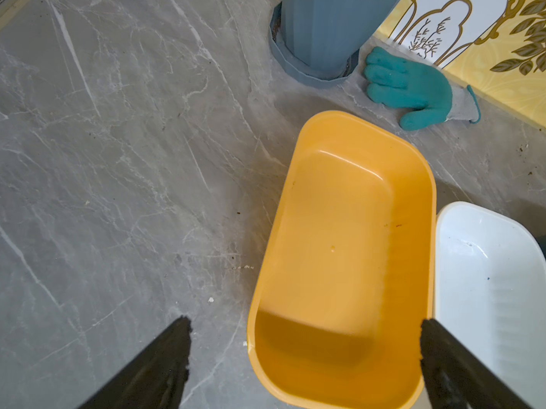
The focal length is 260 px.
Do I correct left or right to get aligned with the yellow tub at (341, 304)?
Right.

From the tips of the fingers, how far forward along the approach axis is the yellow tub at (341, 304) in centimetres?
About 13.2 centimetres along the axis.

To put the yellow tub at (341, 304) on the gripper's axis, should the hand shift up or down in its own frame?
Go down.

